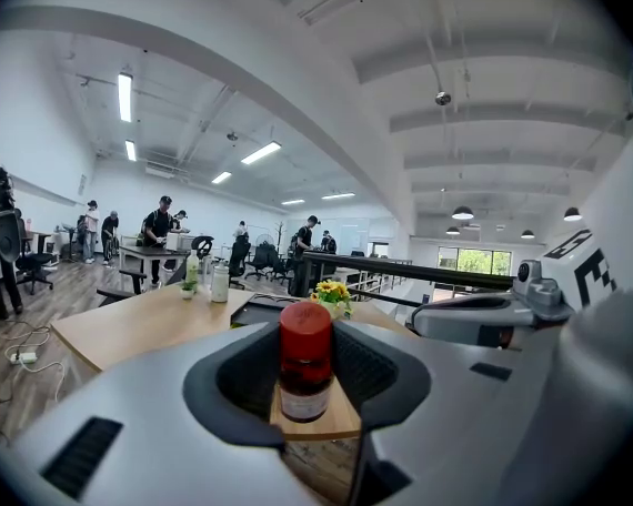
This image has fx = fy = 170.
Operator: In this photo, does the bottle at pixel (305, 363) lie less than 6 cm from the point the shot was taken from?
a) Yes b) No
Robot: b) No
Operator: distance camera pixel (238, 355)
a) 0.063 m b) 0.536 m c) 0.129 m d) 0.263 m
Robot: a) 0.063 m
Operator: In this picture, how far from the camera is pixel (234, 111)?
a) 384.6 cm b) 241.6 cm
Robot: b) 241.6 cm
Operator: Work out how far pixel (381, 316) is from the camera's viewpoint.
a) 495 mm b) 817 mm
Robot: b) 817 mm
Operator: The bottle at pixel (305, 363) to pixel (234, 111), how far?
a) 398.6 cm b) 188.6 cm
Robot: a) 398.6 cm
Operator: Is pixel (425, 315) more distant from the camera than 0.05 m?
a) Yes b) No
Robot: a) Yes
